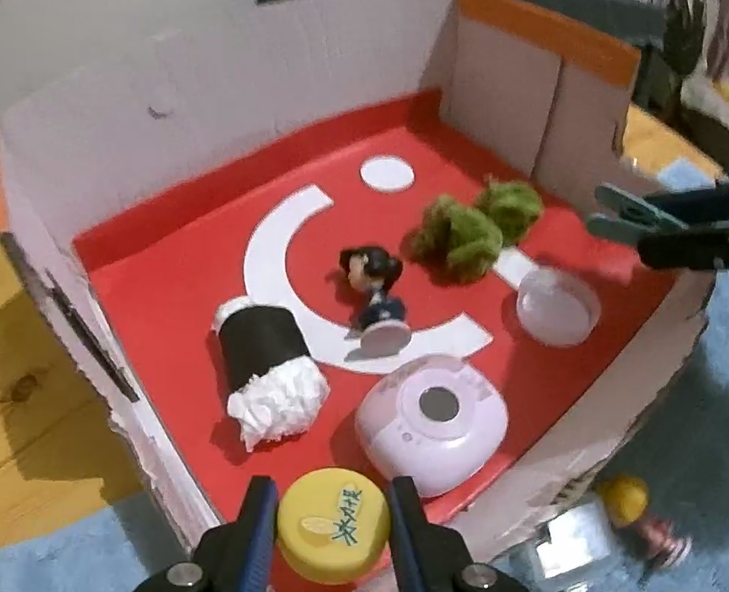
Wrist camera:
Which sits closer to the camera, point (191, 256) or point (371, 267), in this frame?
Point (371, 267).
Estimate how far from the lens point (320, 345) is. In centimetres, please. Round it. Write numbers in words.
Twenty centimetres.
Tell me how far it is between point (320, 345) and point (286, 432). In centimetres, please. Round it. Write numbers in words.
Five centimetres.
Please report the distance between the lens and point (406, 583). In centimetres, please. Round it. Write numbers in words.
Eight centimetres.
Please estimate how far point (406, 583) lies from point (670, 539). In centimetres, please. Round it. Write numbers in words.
Fourteen centimetres.
